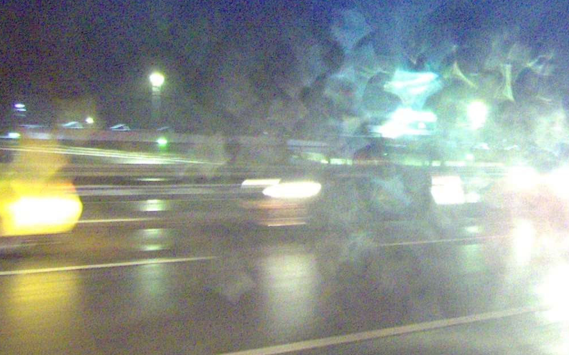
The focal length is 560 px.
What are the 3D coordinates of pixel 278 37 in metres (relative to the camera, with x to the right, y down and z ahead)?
(-0.46, -11.47, 47.31)

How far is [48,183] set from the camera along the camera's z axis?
23.4 ft

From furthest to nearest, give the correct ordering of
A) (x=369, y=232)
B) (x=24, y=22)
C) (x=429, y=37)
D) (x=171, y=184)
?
(x=429, y=37), (x=24, y=22), (x=171, y=184), (x=369, y=232)

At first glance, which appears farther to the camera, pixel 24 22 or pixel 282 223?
pixel 24 22

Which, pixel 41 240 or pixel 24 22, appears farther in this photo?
pixel 24 22

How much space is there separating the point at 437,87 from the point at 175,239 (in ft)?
105

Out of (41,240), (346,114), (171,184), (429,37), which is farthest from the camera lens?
(429,37)

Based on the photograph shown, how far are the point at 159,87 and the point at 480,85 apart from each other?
33.6 metres

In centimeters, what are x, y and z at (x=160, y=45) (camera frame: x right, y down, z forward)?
(-661, -680, 2973)

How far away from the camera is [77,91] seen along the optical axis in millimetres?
26413

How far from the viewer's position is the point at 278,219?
8993 mm

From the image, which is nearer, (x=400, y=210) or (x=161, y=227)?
(x=161, y=227)

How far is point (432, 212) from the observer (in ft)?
33.5

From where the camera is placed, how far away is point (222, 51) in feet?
103

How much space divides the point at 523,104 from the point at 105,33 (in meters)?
34.5

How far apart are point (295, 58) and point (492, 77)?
1869cm

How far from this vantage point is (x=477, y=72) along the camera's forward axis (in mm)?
55384

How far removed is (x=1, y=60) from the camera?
989 inches

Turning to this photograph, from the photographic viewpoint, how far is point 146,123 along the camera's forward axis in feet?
211

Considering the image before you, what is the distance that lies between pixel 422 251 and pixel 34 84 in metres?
20.7

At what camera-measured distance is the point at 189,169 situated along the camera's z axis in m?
14.8

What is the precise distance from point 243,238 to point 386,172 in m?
2.73

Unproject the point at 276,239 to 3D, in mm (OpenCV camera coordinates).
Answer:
(-119, 937, 8858)
